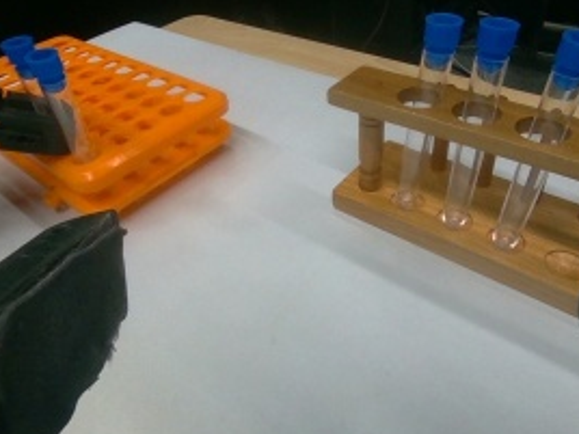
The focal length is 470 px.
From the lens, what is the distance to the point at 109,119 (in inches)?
12.85

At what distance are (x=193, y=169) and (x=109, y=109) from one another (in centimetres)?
7.5

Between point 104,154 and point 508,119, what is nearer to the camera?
point 508,119

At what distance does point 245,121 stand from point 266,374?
0.234 m

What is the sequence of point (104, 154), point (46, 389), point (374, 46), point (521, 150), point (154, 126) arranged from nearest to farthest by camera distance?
point (46, 389) → point (521, 150) → point (104, 154) → point (154, 126) → point (374, 46)

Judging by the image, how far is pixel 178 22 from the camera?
25.85 inches

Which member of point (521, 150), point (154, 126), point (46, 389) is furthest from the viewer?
point (154, 126)

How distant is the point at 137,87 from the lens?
1.175ft

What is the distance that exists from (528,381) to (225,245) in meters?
0.177

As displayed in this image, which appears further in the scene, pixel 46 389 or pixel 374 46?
pixel 374 46

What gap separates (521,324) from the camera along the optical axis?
0.227 metres

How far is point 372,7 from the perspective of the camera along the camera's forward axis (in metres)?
1.497

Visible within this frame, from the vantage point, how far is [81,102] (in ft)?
1.151

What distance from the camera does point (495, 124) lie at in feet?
0.681

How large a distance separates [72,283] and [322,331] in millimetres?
180

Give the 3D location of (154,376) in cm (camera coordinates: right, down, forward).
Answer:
(-6.5, 7.7, 23.0)

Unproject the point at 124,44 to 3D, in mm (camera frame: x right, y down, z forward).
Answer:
(-197, -207, 559)

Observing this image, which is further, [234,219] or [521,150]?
[234,219]

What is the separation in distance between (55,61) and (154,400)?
0.576 ft

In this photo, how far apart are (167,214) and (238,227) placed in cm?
5.3

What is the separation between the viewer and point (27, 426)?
64mm

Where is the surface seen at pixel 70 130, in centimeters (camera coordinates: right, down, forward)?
(-12.6, -5.0, 27.1)

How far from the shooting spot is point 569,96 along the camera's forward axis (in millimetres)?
183
